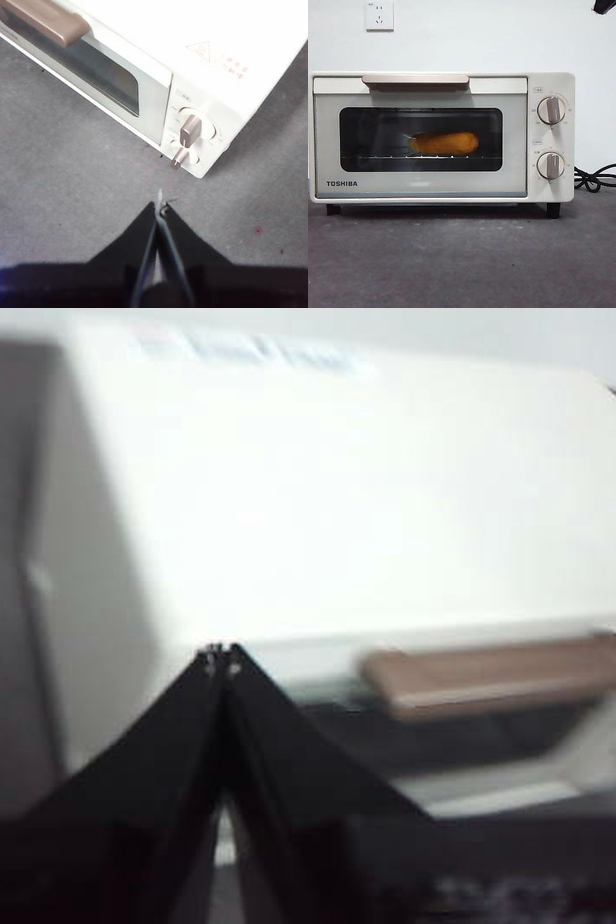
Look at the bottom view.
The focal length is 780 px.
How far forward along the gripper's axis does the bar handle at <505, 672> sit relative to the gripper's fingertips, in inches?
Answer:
6.4 in
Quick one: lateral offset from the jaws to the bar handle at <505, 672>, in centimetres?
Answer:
right 11.1 cm
